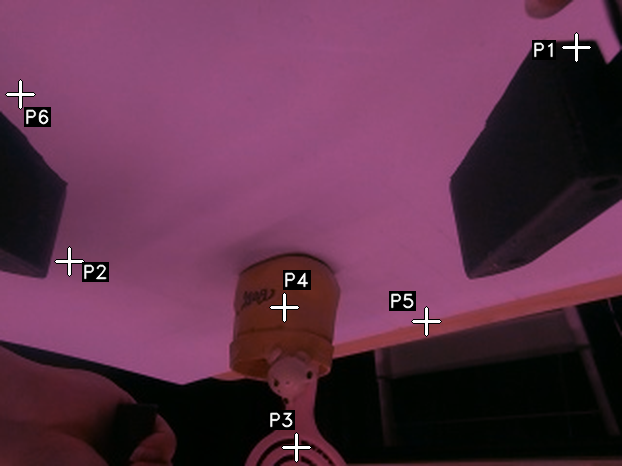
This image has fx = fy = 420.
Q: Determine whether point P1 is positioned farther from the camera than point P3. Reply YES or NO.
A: NO
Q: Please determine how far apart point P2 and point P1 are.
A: 0.363m
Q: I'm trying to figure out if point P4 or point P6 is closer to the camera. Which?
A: point P6
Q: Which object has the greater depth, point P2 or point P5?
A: point P5
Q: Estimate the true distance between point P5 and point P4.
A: 0.208m
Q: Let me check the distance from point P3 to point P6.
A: 0.259m
